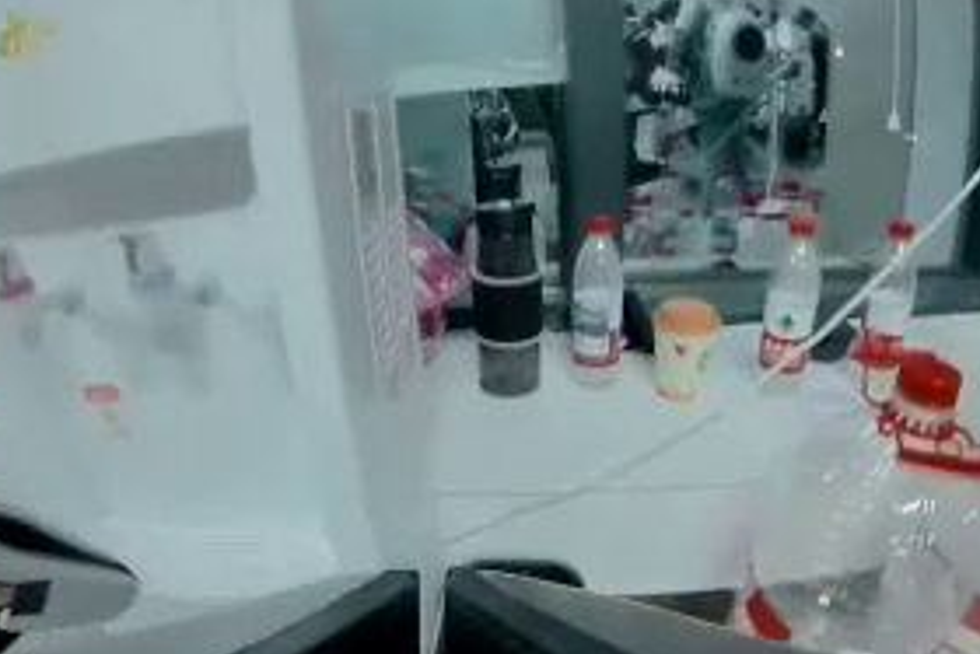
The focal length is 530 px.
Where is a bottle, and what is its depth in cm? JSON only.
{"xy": [600, 278], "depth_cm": 63.5}
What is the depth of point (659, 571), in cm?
64.9
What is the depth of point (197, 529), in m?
0.367
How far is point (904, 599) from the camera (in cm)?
37.8
